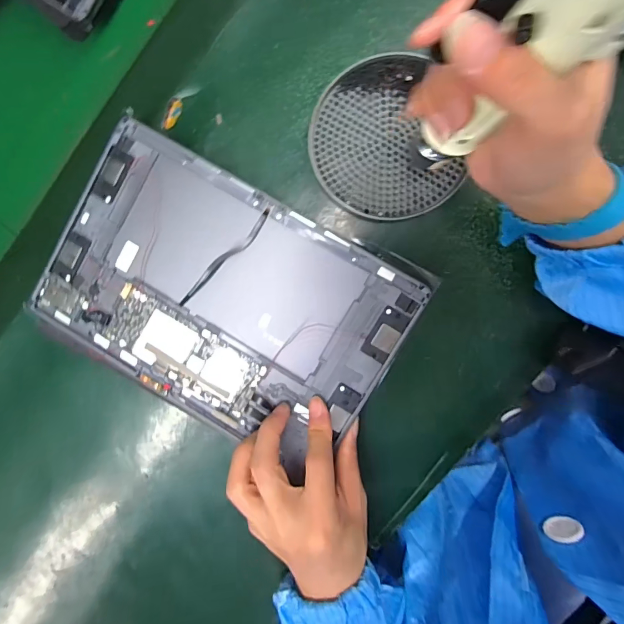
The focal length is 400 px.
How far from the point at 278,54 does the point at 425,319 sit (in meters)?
0.233

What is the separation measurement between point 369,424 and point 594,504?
5.34 inches

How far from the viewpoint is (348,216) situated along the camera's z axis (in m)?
0.294

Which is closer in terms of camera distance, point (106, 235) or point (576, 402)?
point (106, 235)

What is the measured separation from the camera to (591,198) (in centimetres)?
20.4

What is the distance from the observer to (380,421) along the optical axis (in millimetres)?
323

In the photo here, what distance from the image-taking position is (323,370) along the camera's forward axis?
0.296 m

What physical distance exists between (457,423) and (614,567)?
11.0 cm

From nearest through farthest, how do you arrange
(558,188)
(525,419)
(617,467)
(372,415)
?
(558,188)
(617,467)
(372,415)
(525,419)

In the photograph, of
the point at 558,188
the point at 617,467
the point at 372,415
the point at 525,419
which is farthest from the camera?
the point at 525,419

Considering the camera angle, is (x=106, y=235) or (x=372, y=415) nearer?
(x=106, y=235)

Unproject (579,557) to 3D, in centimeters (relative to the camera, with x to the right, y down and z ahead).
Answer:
(14.5, 13.2, 25.4)

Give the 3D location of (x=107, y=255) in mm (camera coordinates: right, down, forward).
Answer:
(-158, -44, 285)

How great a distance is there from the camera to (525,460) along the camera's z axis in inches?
12.90

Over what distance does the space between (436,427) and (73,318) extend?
0.961 ft

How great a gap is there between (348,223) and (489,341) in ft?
0.452

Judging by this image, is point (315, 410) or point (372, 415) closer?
point (315, 410)

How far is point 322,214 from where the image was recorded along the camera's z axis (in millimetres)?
295

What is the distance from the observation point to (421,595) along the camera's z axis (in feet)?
1.025

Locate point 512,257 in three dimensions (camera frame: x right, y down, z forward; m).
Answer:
(0.144, -0.042, 0.304)

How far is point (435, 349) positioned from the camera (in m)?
0.320

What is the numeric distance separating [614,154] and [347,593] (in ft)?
1.166

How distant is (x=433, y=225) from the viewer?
30.2 centimetres
